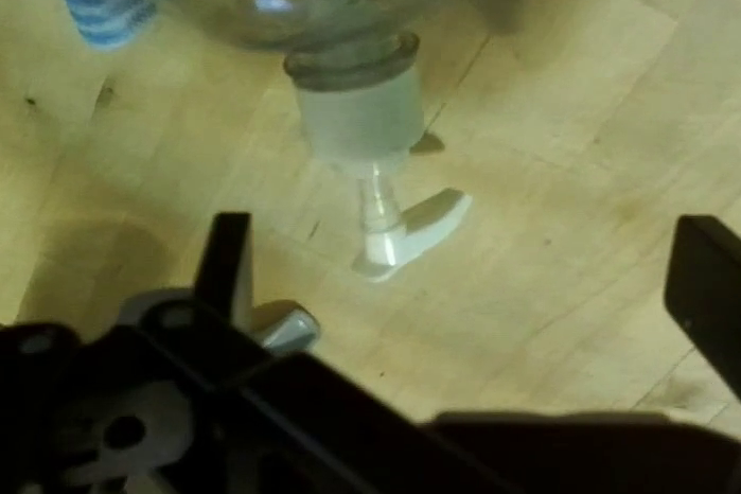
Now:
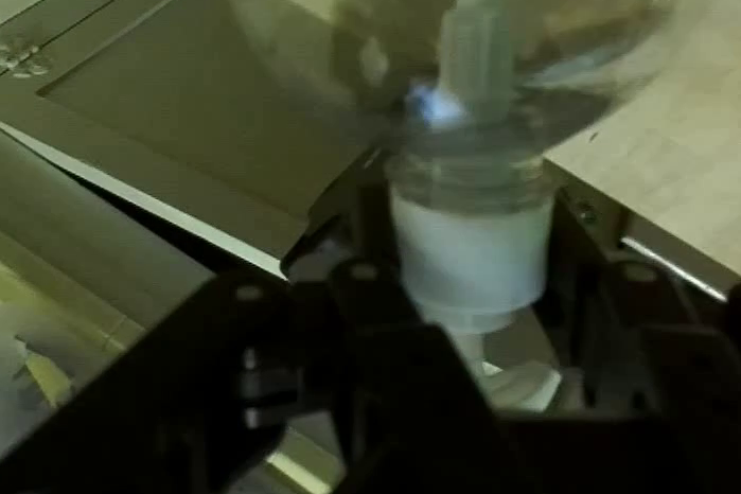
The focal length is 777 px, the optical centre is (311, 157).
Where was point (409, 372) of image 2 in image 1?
on the gripper
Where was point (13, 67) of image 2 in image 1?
out of view
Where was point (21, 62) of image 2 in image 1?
out of view
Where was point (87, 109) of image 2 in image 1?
out of view
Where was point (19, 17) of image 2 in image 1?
out of view
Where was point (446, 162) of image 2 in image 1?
moved
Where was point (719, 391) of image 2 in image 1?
on the gripper
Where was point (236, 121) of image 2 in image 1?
out of view
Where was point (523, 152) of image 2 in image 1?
moved
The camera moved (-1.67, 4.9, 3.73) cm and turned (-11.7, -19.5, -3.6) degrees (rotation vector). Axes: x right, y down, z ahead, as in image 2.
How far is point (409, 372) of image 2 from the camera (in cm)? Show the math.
In image 1: it moves with the camera, so can't triangulate
Estimated depth ≈ 9.5 cm
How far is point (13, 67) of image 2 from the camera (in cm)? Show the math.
In image 1: out of view, so can't triangulate
Estimated depth ≈ 76.7 cm
